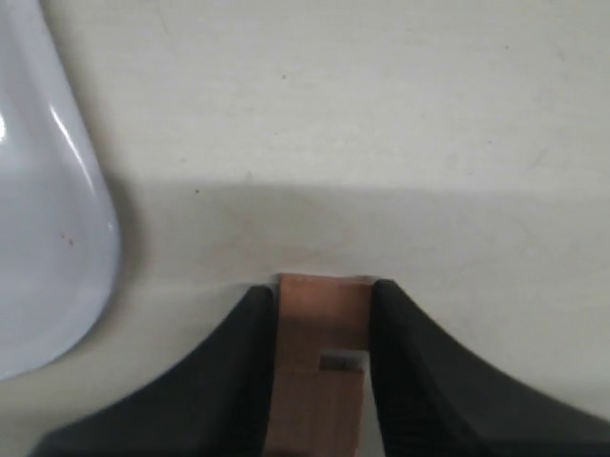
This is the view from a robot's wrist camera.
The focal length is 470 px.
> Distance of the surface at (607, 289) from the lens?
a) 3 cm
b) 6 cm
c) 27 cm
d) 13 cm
d
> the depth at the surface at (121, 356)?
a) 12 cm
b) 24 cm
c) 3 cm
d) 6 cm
a
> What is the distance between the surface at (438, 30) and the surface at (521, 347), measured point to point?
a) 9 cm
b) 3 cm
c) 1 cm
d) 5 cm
a
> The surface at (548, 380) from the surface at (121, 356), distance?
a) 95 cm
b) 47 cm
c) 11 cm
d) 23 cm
c
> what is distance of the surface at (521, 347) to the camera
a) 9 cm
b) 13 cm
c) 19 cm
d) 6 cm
b
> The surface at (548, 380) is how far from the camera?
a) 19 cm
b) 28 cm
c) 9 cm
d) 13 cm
d
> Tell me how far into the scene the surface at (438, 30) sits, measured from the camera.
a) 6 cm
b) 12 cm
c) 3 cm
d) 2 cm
b
